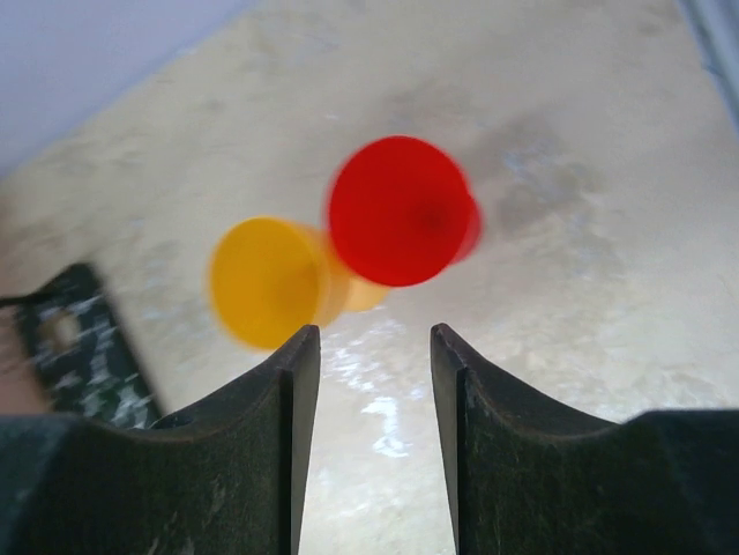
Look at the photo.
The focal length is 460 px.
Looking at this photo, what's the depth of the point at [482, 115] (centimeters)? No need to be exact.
39
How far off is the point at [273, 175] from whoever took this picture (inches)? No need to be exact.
18
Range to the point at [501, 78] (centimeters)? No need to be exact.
38
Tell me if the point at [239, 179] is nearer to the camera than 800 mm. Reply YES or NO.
YES
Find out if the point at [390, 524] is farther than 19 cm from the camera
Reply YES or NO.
YES
